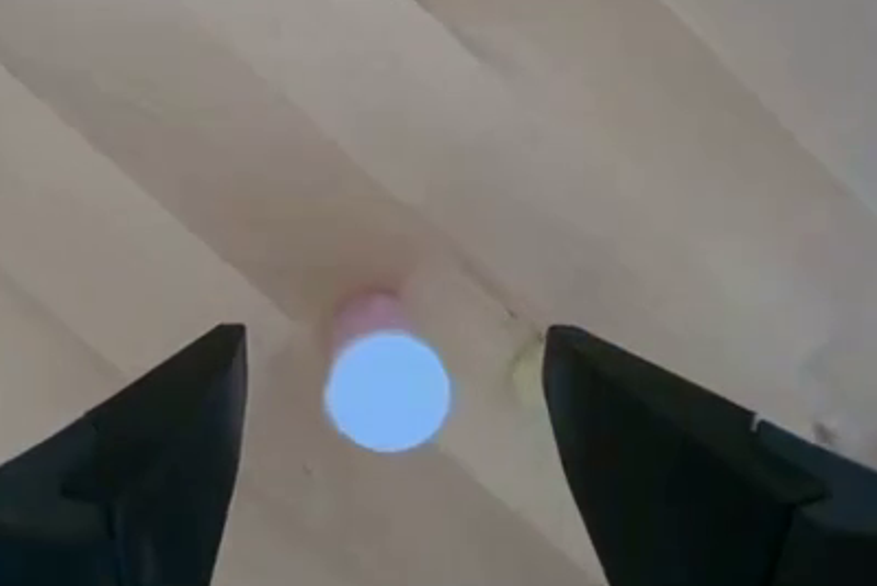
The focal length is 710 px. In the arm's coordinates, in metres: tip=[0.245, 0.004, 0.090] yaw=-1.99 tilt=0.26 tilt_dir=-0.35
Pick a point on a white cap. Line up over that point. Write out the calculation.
White cap: at (386, 391)
Going straight down, the gripper lands at: (378, 266)
Offset right in the image ≈ 0.000 m
Offset up in the image ≈ -0.019 m
Image right, in the arm's axes = (cos(yaw), sin(yaw)) = (cos(-1.99), sin(-1.99)) = (-0.407, -0.913)
Image up, in the arm's axes = (-sin(yaw), cos(yaw)) = (0.913, -0.407)
Move = offset right × image right + offset up × image up = 0.000 × (-0.407, -0.913) + (-0.019) × (0.913, -0.407) = (-0.017, 0.008) m
Goal = tip + move = (0.245, 0.004) + (-0.017, 0.008) = (0.228, 0.012) m
Length of the move = √((-0.017)² + 0.008²) = 0.019 m
Lined up to begin with (within 0.02 m)? 0.019 < 0.02, so yes
